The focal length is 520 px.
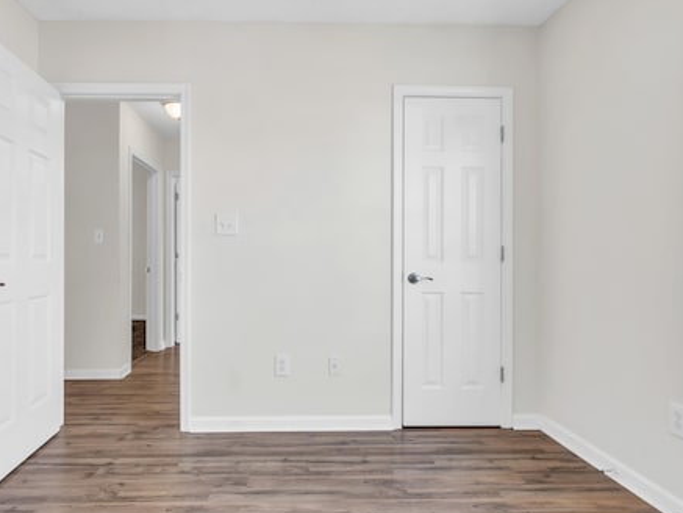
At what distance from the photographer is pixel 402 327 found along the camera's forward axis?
309 cm

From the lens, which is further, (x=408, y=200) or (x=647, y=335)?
(x=408, y=200)

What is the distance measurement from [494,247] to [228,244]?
157 centimetres

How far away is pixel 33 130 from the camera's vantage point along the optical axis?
2511mm

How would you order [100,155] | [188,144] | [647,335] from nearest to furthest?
[647,335] → [188,144] → [100,155]

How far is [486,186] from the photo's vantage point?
315cm

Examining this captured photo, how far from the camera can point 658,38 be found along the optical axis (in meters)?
2.23

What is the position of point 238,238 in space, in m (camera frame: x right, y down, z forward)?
(-0.61, -0.11, 2.99)

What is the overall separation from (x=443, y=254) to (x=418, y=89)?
0.98 meters

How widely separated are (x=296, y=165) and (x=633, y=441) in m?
2.15

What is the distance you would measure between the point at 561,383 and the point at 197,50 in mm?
2810

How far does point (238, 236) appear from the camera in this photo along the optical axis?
2986 mm

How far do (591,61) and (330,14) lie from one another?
1.39 m

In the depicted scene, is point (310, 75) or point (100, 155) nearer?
point (310, 75)

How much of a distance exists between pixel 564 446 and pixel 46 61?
3636 mm

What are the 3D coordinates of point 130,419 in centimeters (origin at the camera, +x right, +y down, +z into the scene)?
(-132, 102, 312)

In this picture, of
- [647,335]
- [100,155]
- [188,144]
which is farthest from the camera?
[100,155]

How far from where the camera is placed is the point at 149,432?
9.56 feet

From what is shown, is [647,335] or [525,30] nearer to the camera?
[647,335]

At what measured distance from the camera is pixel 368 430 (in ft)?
10.00

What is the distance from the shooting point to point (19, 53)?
105 inches

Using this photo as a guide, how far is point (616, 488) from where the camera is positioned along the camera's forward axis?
2.39 metres

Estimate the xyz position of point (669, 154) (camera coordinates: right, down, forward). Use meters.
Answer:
(1.29, -0.41, 2.17)
